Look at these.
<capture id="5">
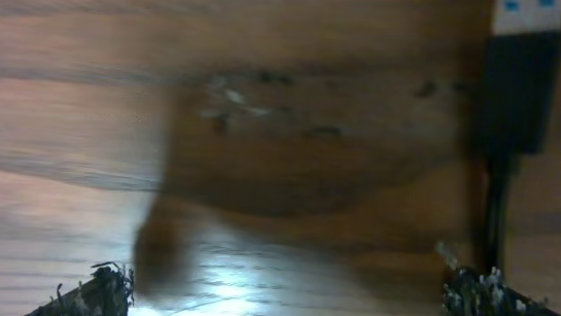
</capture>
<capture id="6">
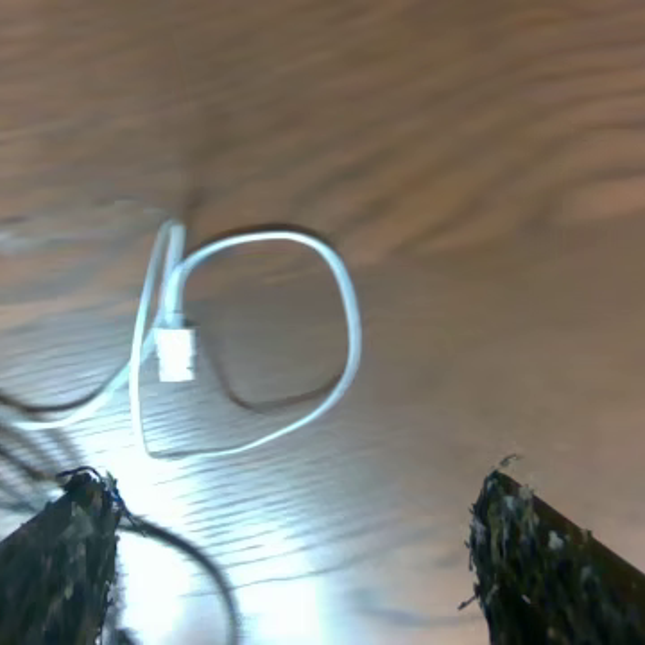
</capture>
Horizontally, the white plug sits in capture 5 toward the right.
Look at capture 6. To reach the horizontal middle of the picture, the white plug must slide right.
